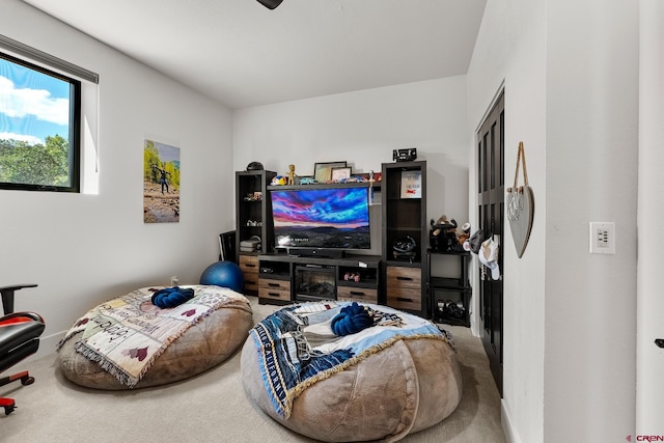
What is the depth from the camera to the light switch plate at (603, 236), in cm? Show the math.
Edges: (602, 222), (602, 254)
Physical span across the view ≈ 12.0 cm
Span in the image = 254 − 222 = 32 px
Focal length ≈ 290 px
Depth = focal length × physical span / span in the image = 290 × 12.0 / 32 = 108.8 cm
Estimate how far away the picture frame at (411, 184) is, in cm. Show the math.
Edges: (411, 170), (411, 198)
Physical span across the view ≈ 33.5 cm
Span in the image = 198 − 170 = 28 px
Depth = focal length × physical span / span in the image = 290 × 33.5 / 28 = 347.0 cm
